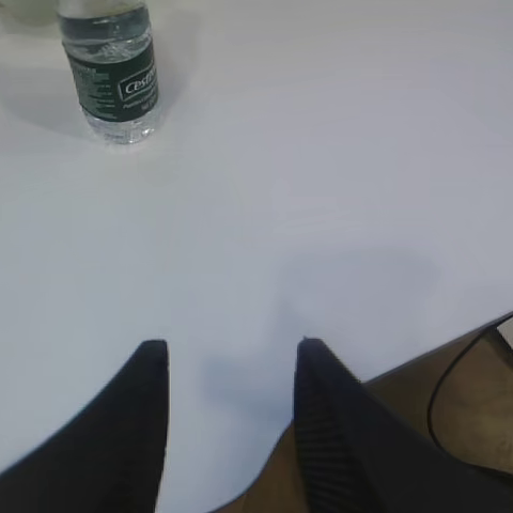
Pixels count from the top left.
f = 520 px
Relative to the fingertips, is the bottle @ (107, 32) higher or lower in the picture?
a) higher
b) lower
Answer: a) higher
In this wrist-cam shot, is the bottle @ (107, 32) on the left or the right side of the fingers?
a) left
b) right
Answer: a) left
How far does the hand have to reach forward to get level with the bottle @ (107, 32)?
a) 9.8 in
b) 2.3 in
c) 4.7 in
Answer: a) 9.8 in
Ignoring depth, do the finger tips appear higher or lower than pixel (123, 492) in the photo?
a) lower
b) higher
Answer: b) higher
